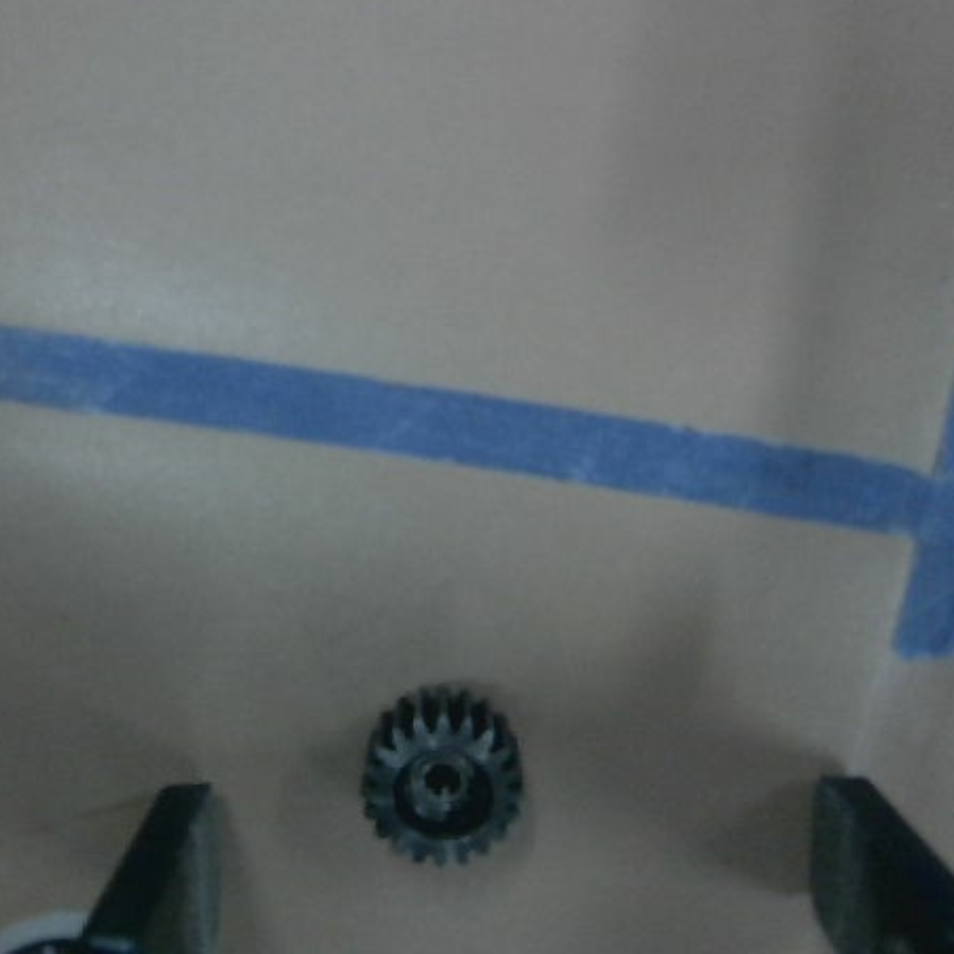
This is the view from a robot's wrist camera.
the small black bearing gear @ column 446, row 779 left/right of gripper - Left.
